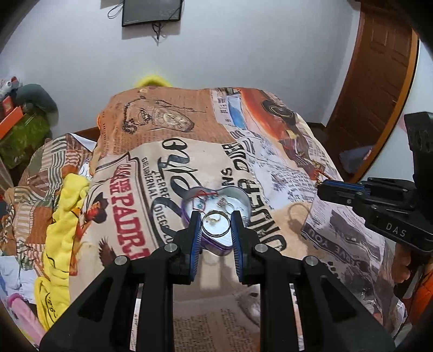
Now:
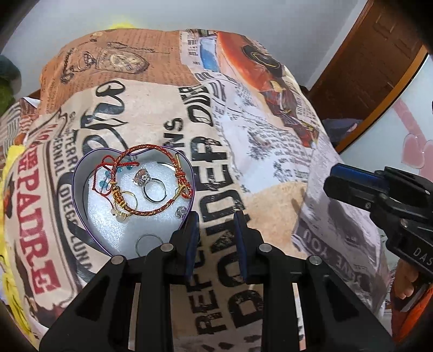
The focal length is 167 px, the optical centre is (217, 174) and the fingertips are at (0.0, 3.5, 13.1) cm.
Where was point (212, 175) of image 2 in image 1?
[251, 201]
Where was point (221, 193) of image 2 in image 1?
[257, 211]
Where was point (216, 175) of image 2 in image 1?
[253, 201]
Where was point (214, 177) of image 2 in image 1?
[252, 202]
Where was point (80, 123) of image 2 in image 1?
[158, 167]
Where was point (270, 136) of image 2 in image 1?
[286, 175]
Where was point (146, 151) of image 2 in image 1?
[224, 188]
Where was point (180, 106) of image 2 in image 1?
[228, 160]
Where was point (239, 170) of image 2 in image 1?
[266, 198]
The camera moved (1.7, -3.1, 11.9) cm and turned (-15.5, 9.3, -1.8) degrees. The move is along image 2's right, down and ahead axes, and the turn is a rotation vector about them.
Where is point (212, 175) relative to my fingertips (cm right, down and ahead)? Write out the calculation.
Same point in image 1: (251, 201)
Lens distortion: too large to triangulate
Depth by eye ≈ 17.9 cm
Right of the camera = (x - centre x) * depth / focal length = (212 - 217) * 17.9 / 167 = -0.5 cm
Down from the camera = (y - centre y) * depth / focal length = (175 - 174) * 17.9 / 167 = 0.1 cm
From the fingertips = (right, down, depth) - fingertips = (-0.5, 0.1, 17.9) - (0.0, 3.5, 13.1) = (-0.5, -3.4, 4.8) cm
Between the fingers? no
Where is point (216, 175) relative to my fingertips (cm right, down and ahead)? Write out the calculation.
Same point in image 1: (253, 201)
Lens distortion: too large to triangulate
Depth by eye ≈ 18.0 cm
Right of the camera = (x - centre x) * depth / focal length = (216 - 217) * 18.0 / 167 = -0.1 cm
Down from the camera = (y - centre y) * depth / focal length = (175 - 174) * 18.0 / 167 = 0.1 cm
From the fingertips = (right, down, depth) - fingertips = (-0.1, 0.1, 18.0) - (0.0, 3.5, 13.1) = (-0.1, -3.4, 4.9) cm
Between the fingers? no
